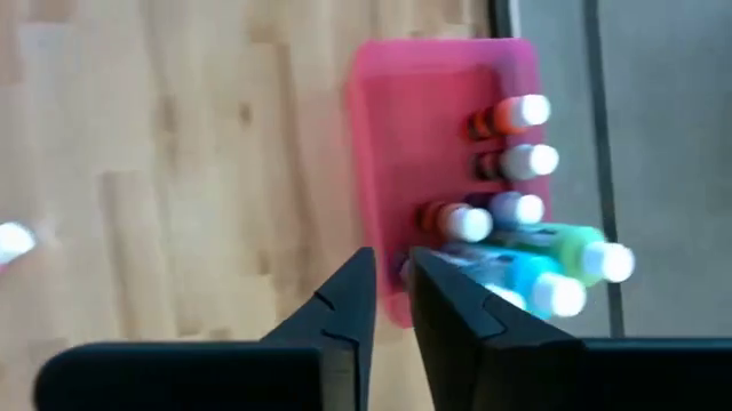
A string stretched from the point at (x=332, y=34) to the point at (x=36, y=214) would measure 12.1 inches.
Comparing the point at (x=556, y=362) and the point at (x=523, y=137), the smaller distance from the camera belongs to the point at (x=556, y=362).
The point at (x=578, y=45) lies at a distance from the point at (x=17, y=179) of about 70.7 inches.
